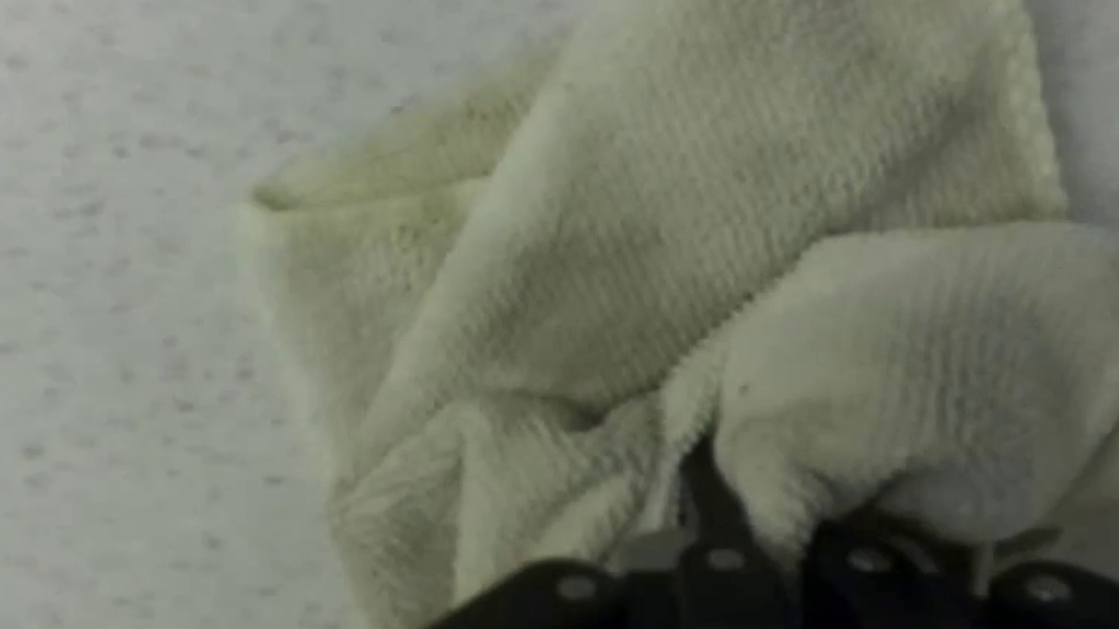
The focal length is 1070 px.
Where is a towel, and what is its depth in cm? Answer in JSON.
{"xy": [711, 233], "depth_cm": 16.3}
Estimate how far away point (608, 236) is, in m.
0.163
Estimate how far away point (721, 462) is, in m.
0.155
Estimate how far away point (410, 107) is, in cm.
16.1
